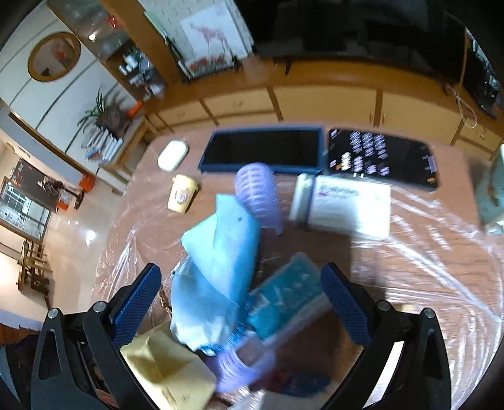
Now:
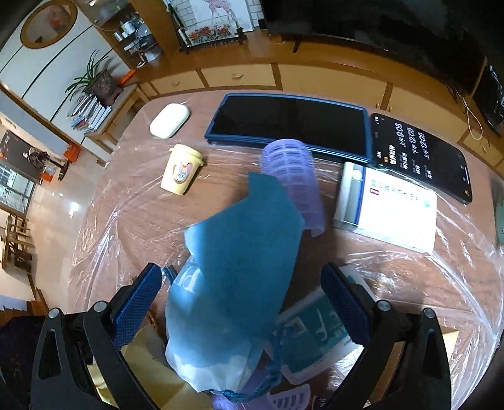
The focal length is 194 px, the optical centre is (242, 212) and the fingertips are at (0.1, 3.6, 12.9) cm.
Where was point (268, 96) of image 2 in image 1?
[246, 130]
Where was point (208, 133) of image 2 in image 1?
[200, 165]
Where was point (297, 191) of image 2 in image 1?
[258, 202]
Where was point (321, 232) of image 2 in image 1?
[281, 231]
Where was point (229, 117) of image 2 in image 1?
[215, 151]
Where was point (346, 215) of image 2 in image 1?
[298, 216]
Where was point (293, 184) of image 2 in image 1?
[255, 197]
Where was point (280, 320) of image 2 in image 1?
[250, 297]
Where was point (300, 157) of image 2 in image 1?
[262, 176]
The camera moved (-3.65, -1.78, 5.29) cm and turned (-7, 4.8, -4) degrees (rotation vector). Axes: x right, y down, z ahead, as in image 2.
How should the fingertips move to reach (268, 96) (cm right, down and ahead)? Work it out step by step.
In image 1: (246, 130)
Lens distortion: too large to triangulate
Depth by eye: about 18.0 cm
Right of the camera: about 2.7 cm
Down from the camera: about -12.4 cm
From the fingertips = (right, down, depth) - fingertips = (2.7, -12.4, 18.0) - (0.1, 3.6, 12.9) = (2.6, -16.0, 5.1) cm
Would the fingertips close on that exact spot? no
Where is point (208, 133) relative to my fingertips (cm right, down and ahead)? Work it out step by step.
In image 1: (200, 165)
Lens distortion: small
With the camera's turn undone = (200, 165) rotated by (7, -4.8, 4) degrees = (185, 134)
Parallax in x = 185 - 208 = -23 px
Pixels from centre = 185 - 242 = -57 px
Depth = (focal length * move right - pixels from centre * move ahead) / parallax = (194 * (-3.65) - (-57) * 5.29) / (-23) = (-708.1 - (-301.53)) / (-23) = -406.57 / (-23) = 17.7 cm
Right of the camera: about -3.3 cm
Down from the camera: about -7.7 cm
From the fingertips = (right, down, depth) - fingertips = (-3.3, -7.7, 17.7) - (0.1, 3.6, 12.9) = (-3.4, -11.3, 4.8) cm
Would the fingertips close on that exact spot? no
